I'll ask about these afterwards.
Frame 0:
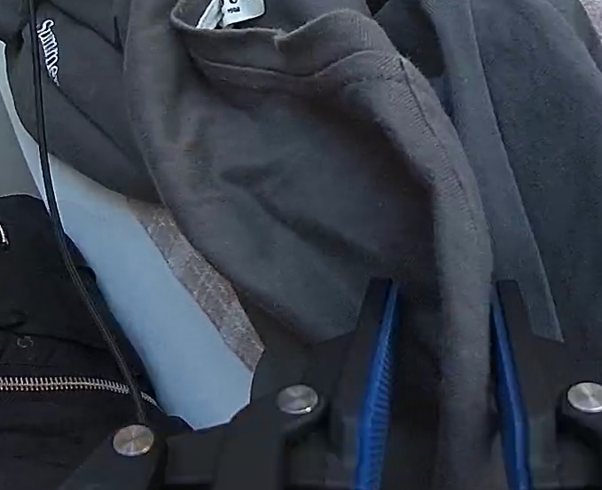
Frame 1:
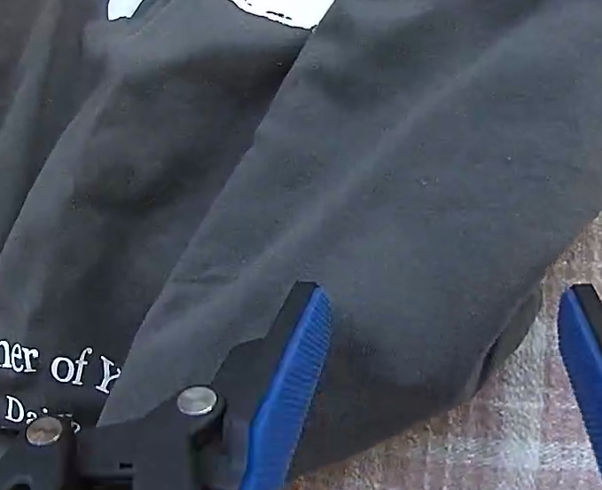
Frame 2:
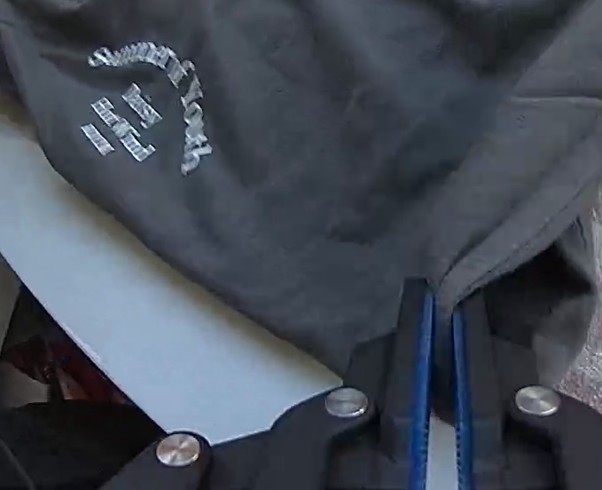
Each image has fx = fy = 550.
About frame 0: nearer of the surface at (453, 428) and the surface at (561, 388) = surface at (561, 388)
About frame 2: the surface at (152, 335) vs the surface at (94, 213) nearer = surface at (152, 335)
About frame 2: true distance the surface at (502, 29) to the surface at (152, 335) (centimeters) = 18.3
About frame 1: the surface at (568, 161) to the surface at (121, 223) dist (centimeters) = 13.7
